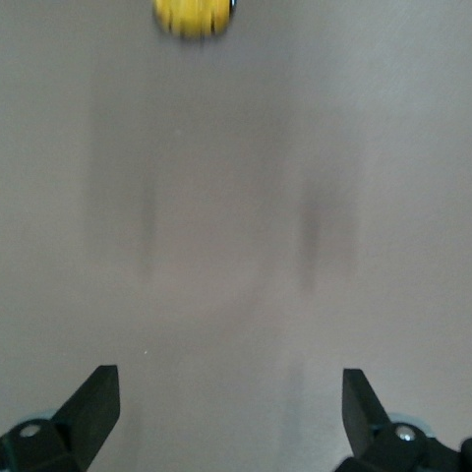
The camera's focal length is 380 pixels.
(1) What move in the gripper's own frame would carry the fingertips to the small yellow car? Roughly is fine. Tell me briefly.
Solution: About 3 centimetres to the left, 18 centimetres up and 8 centimetres forward.
